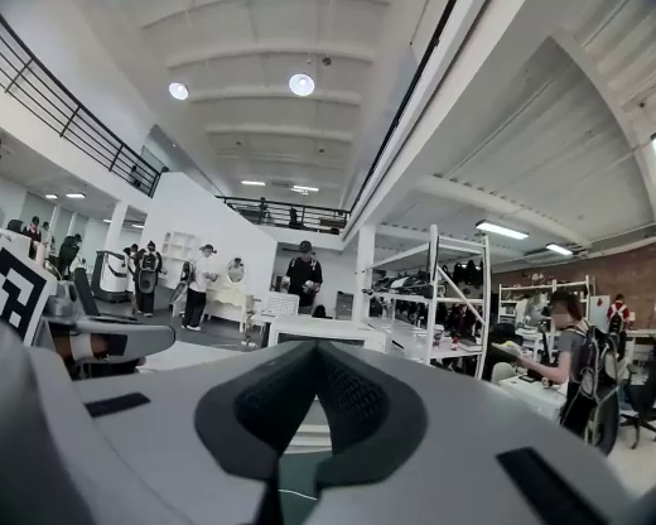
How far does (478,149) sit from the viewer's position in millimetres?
1433

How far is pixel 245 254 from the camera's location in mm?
3990

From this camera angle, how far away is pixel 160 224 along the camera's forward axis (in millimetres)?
3778

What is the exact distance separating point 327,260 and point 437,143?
490.8cm

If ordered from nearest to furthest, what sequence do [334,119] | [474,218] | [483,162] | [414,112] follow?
[414,112]
[483,162]
[474,218]
[334,119]

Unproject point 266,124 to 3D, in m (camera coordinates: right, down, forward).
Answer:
(-1.873, -4.257, 4.874)

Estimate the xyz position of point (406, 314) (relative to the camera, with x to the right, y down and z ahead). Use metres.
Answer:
(1.205, 0.810, 2.795)

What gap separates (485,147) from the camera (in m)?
1.378

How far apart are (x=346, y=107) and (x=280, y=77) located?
1.857 m

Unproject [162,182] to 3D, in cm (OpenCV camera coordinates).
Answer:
(-458.6, -215.0, 395.0)

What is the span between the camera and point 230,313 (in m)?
3.791

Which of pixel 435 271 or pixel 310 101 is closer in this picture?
pixel 435 271

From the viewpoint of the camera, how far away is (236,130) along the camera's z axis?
4.907m

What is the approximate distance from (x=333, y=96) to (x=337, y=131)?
118.1 centimetres

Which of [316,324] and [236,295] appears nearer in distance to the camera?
[316,324]

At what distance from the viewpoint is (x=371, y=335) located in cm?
67.2

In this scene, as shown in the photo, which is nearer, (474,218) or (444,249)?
(444,249)

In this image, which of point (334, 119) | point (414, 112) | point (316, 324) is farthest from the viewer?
point (334, 119)

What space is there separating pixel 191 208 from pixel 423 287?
5.047 m

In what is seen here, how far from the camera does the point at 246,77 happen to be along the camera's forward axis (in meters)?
3.281

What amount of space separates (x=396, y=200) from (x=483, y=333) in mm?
1719

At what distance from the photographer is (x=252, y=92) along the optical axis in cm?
375.1

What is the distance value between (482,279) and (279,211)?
5498 mm
